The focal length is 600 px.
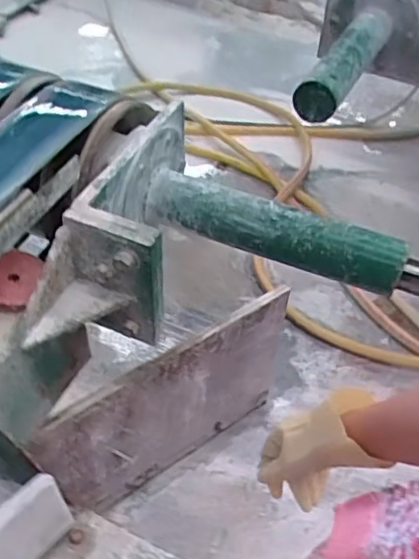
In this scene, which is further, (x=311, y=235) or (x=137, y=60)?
(x=137, y=60)

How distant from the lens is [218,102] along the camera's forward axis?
2187 mm

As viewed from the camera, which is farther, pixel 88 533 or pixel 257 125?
pixel 257 125

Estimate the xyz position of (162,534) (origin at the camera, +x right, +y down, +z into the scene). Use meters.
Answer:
(-0.098, 0.529, 1.224)

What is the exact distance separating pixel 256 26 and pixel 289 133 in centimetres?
69.1

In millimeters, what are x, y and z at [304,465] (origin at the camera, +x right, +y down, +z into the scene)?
(91, 178, 570)

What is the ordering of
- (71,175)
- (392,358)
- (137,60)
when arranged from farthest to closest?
1. (137,60)
2. (392,358)
3. (71,175)

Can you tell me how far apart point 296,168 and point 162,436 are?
1221 mm

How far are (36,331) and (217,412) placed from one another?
0.625 meters

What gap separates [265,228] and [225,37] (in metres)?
1.955

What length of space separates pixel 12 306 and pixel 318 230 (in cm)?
44.8

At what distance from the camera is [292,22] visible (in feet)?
8.280

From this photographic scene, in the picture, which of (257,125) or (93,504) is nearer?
(93,504)

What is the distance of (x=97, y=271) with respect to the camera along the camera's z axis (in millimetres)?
805

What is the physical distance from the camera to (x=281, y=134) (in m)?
2.174

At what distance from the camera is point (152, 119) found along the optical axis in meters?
0.942

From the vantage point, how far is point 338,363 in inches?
61.20

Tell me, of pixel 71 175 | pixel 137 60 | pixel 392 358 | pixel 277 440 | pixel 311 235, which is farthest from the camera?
pixel 137 60

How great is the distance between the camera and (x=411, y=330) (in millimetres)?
1641

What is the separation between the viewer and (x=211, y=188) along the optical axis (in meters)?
0.930

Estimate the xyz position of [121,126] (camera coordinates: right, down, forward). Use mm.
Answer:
(-143, -248, 970)

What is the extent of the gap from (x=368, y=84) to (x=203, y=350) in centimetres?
151.2

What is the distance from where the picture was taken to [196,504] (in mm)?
1262
